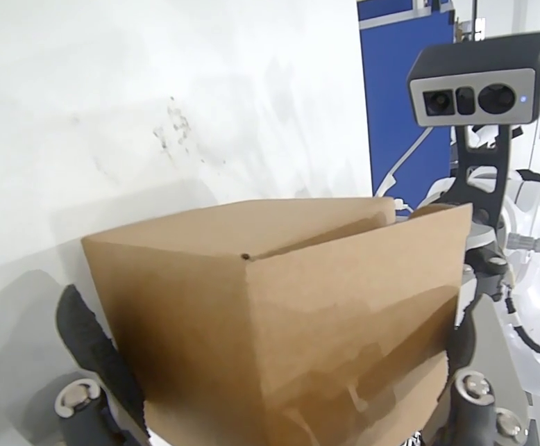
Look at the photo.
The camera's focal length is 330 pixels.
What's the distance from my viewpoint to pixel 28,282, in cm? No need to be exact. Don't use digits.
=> ten centimetres
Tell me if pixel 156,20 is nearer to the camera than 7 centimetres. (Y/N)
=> N
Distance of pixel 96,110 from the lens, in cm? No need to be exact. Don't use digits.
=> thirteen centimetres
